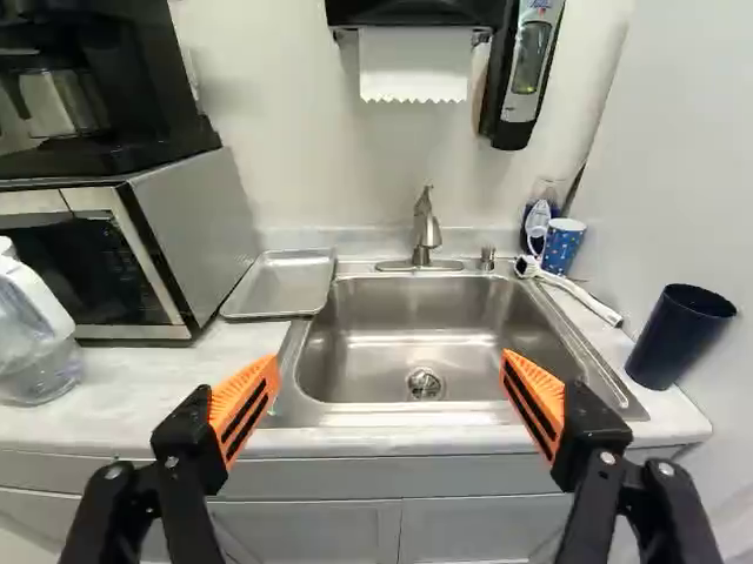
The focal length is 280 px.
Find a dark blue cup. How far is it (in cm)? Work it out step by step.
Location: (679, 337)
Opposite edges: (653, 389), (706, 289)
Size in the image = √((706 - 653)² + (389 - 289)²) = 113 px
Physical size ≈ 18.0 cm
Distance = focal length · physical size / size in the image = 280 · 18.0 / 113 = 44.6 cm
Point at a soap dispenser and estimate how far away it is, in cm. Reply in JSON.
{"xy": [526, 71], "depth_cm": 58.3}
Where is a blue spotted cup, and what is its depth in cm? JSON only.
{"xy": [562, 248], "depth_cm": 72.4}
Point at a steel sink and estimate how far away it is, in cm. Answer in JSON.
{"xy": [353, 373], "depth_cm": 77.3}
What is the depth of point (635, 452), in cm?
43.8
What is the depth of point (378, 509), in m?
0.55
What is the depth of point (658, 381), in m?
0.46
